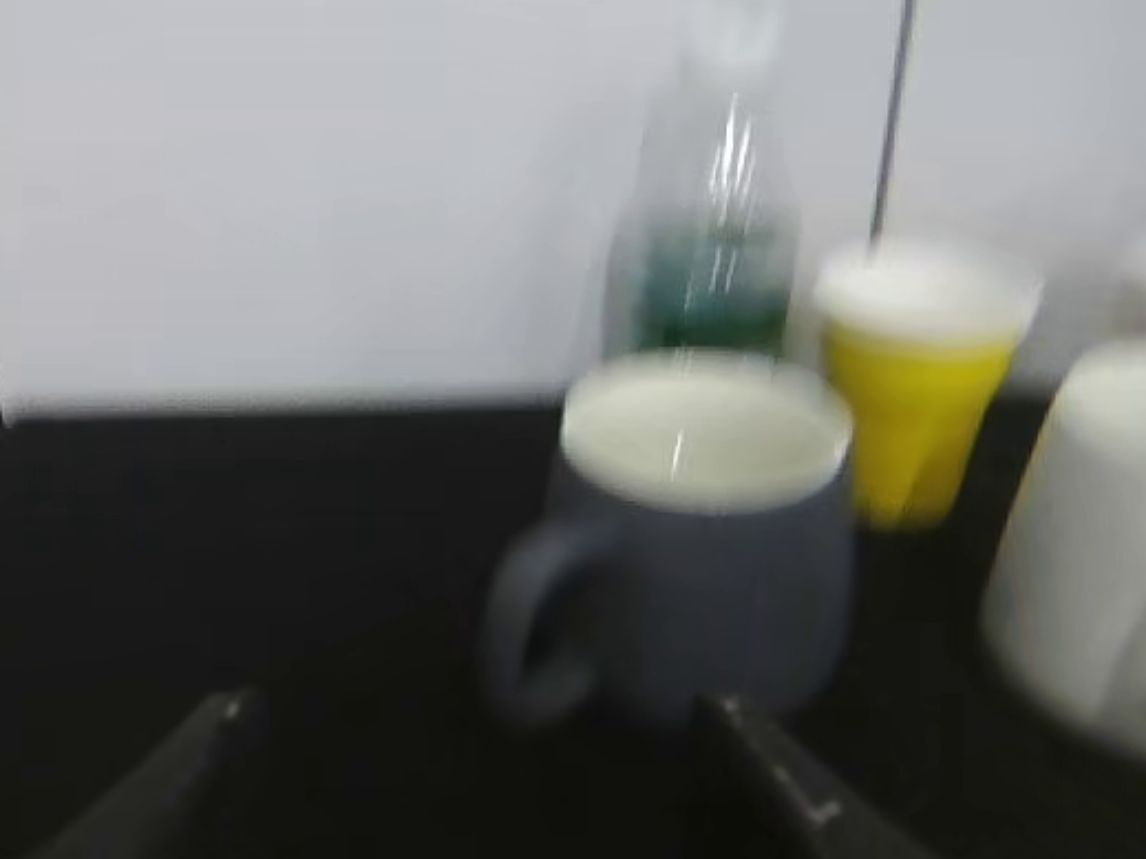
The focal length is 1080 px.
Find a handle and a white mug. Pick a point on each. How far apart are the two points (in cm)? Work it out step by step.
Handle: at (531, 694), depth: about 31.1 cm
White mug: at (1067, 610), depth: about 29.4 cm
Gap across the image: about 14.5 cm
Depth gap = 31.1 - 29.4 = 1.7 cm
Straight-line distance = sqrt(gap across the image^2 + depth gap^2) = sqrt(14.5^2 + 1.7^2) = 14.6 cm
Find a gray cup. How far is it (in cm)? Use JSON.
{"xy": [690, 561], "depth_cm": 27.8}
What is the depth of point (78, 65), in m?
0.443
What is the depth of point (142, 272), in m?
0.486
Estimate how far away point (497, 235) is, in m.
0.470
